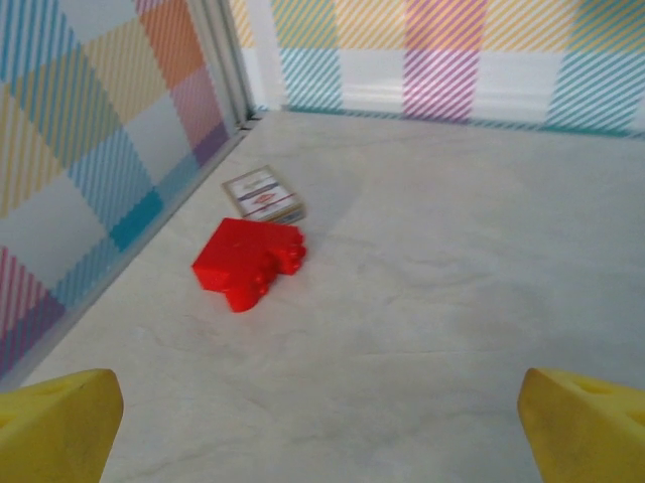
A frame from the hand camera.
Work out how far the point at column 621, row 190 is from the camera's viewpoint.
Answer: 37.4cm
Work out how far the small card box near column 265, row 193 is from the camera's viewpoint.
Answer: 41.1cm
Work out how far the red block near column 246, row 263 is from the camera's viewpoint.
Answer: 32.5cm
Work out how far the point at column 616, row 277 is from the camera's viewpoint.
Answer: 30.8cm
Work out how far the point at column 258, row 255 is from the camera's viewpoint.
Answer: 32.9cm
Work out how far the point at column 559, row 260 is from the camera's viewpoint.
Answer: 32.7cm
